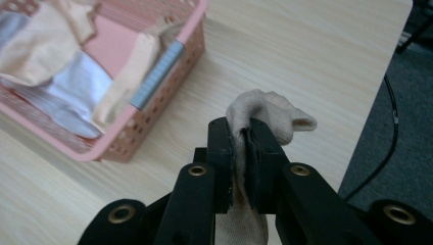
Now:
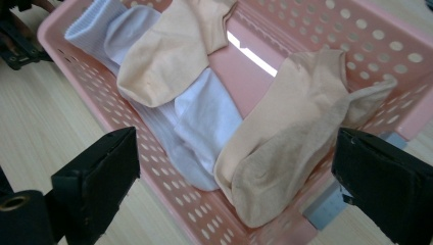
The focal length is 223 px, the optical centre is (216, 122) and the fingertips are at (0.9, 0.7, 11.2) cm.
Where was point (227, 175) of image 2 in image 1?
[102, 119]
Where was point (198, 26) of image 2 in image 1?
[67, 22]
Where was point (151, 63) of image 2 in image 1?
[30, 55]
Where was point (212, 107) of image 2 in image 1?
[86, 76]
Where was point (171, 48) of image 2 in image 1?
[45, 41]
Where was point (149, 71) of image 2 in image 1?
[29, 62]
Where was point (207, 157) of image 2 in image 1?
[84, 109]
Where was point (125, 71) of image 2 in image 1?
[2, 62]
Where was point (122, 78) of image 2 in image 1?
[1, 67]
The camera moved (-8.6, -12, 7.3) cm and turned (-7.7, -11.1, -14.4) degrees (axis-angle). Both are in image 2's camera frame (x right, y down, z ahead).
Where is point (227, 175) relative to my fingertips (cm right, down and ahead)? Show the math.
Same point in image 1: (102, 119)
Lens distortion: small
Corrected for the turn = (102, 119) rotated by (7.7, 11.1, 14.4) degrees = (158, 69)
Shift in y = 69 - 175 = -106 px
Pixels from centre = 69 - 122 = -53 px
Depth = (focal length * move down - pixels from centre * move ahead) / shift = (223 * (-12) - (-53) * 7.3) / (-106) = (-2676 - (-386.9)) / (-106) = -2289.1 / (-106) = 21.6 cm
Right of the camera = (x - centre x) * depth / focal length = (227 - 216) * 21.6 / 223 = 1.1 cm
Down from the camera = (y - centre y) * depth / focal length = (175 - 122) * 21.6 / 223 = 5.1 cm
From the fingertips = (right, down, depth) - fingertips = (1.1, 5.1, 21.6) - (0.9, 0.7, 11.2) = (0.2, 4.4, 10.4) cm
Between the fingers? no
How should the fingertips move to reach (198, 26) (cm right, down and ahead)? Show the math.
Same point in image 1: (67, 22)
Lens distortion: small
Corrected for the turn = (67, 22) rotated by (7.7, 11.1, 14.4) degrees = (145, -34)
Shift in y = -34 - 26 = -60 px
Pixels from centre = -34 - 122 = -156 px
Depth = (focal length * move down - pixels from centre * move ahead) / shift = (223 * (-12) - (-156) * 7.3) / (-60) = (-2676 - (-1138.8)) / (-60) = -1537.2 / (-60) = 25.6 cm
Right of the camera: about -2.0 cm
Down from the camera: about -11.2 cm
From the fingertips = (right, down, depth) - fingertips = (-2.0, -11.2, 25.6) - (0.9, 0.7, 11.2) = (-2.9, -11.9, 14.4) cm
Between the fingers? no
